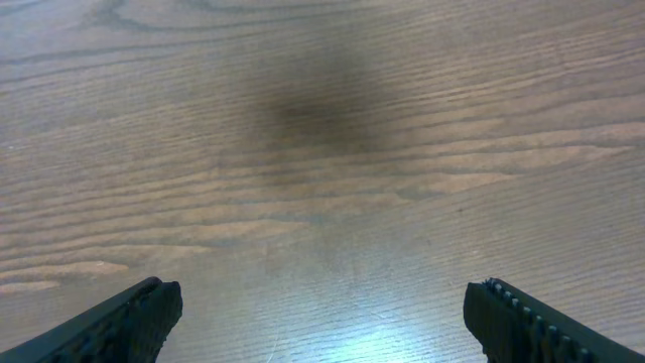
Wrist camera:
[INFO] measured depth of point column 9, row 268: 0.284 m
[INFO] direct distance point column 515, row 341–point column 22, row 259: 0.376 m
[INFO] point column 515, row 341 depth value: 0.072 m
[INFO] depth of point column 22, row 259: 0.285 m
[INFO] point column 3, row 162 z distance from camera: 0.302 m
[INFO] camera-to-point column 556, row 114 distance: 0.289 m
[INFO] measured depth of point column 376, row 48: 0.307 m
